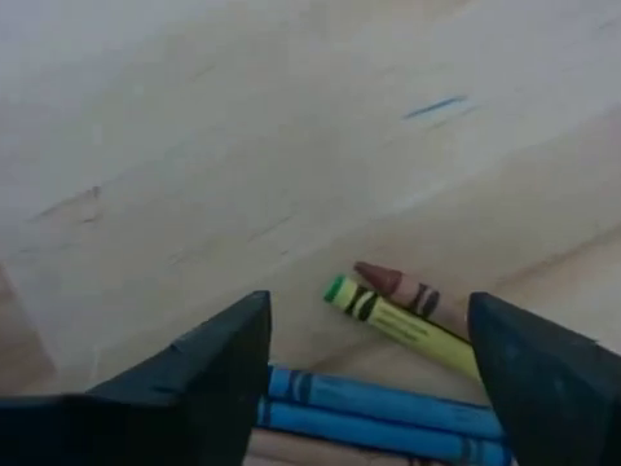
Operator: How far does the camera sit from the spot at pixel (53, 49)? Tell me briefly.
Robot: Maybe 12.2 centimetres.
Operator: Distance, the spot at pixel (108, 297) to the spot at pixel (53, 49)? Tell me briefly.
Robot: It comes to 7.2 centimetres.
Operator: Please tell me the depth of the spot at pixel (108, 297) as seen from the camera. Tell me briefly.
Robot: Close to 12.5 centimetres.
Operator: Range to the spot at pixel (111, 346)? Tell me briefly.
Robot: Approximately 12.6 centimetres.
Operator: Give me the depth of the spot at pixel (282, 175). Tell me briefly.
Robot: The spot at pixel (282, 175) sits about 11.9 centimetres away.
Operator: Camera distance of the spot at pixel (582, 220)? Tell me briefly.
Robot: Looks like 11.4 centimetres.
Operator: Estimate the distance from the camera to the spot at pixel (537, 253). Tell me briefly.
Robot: Close to 11.5 centimetres.
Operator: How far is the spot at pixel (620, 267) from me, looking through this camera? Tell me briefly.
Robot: 11.4 centimetres, roughly.
